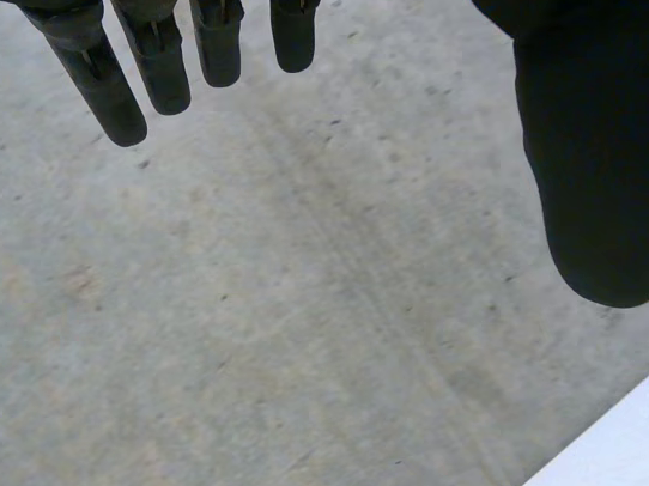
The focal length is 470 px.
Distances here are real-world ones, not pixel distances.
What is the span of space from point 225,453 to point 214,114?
360 millimetres

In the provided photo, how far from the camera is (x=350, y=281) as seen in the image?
500 mm

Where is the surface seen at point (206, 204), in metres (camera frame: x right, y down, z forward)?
(-0.127, -0.042, 0.502)

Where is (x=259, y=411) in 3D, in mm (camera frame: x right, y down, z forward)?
(-64, 164, 452)

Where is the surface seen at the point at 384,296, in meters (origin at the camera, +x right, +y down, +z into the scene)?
(0.064, 0.057, 0.502)

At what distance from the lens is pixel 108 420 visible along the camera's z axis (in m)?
0.431

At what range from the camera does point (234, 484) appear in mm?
431

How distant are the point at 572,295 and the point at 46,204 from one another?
1.900 ft

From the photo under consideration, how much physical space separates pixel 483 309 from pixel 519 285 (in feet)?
0.171

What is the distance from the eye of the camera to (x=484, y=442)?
47.4cm

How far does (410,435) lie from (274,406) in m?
0.138

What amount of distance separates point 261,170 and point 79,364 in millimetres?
270

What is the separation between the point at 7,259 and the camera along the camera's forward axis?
0.458m

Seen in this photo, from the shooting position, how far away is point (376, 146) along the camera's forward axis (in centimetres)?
54.9

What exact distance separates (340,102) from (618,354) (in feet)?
1.379

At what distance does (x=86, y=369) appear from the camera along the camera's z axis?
1.445ft

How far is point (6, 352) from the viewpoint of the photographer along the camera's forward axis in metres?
0.435

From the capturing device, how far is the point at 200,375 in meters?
0.454
